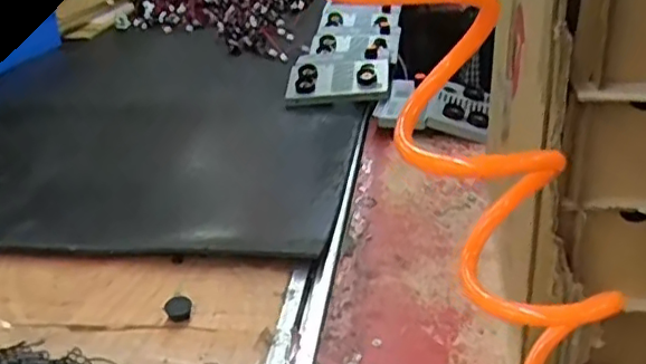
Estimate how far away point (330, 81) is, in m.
0.914
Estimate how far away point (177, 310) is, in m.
0.592
